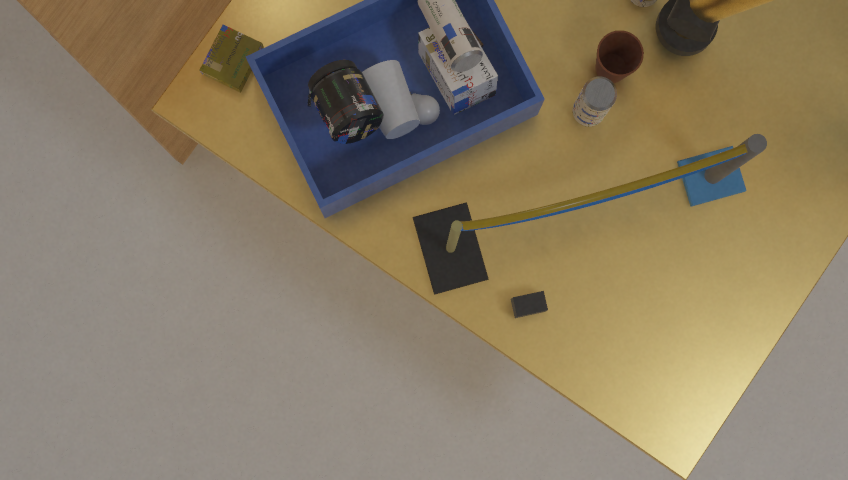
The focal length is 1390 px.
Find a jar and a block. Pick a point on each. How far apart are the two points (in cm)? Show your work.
Jar: at (345, 102), depth ≈ 205.6 cm
Block: at (529, 304), depth ≈ 215.7 cm
Gap across the image ≈ 41.2 cm
Depth gap = 215.7 - 205.6 = 10.1 cm
Total distance = √(gap across the image² + depth gap²) = √(41.2² + 10.1²) = 42.4 cm
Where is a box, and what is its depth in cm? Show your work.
Position in the image: (230, 58)
Edges: (219, 82), (243, 34)
Apparent size = √((243 - 219)² + (82 - 34)²) = 54 px
Real size ≈ 8.7 cm
Distance = focal length · real size / apparent size = 1390 · 8.7 / 54 = 223.9 cm
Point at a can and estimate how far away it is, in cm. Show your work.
Position in the image: (594, 101)
Edges: (580, 92), (608, 110)
Apparent size = √((608 - 580)² + (110 - 92)²) = 33 px
Real size ≈ 5.0 cm
Distance = focal length · real size / apparent size = 1390 · 5.0 / 33 = 210.6 cm
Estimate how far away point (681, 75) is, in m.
2.246
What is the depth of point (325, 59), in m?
2.240
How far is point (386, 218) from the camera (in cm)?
221.6
